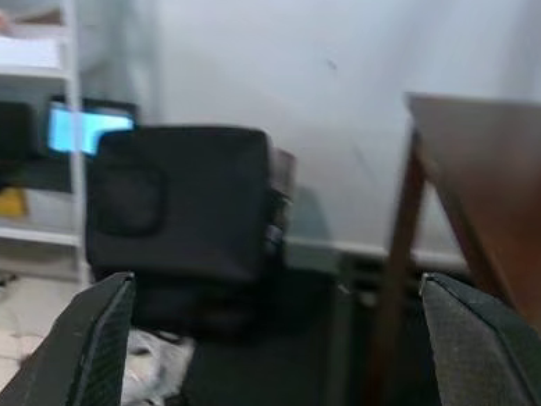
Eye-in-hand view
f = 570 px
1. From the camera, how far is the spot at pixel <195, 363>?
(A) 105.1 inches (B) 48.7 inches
(B) 48.7 inches
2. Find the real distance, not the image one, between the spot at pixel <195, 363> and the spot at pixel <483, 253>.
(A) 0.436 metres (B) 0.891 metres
(B) 0.891 metres
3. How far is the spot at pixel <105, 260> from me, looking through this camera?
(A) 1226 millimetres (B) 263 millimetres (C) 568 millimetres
(A) 1226 millimetres
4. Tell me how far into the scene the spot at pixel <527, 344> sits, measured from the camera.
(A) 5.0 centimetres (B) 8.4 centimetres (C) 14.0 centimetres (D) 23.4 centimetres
(B) 8.4 centimetres
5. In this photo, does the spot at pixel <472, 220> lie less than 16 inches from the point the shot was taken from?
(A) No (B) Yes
(A) No
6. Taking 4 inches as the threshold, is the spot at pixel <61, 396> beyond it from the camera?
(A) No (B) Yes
(A) No
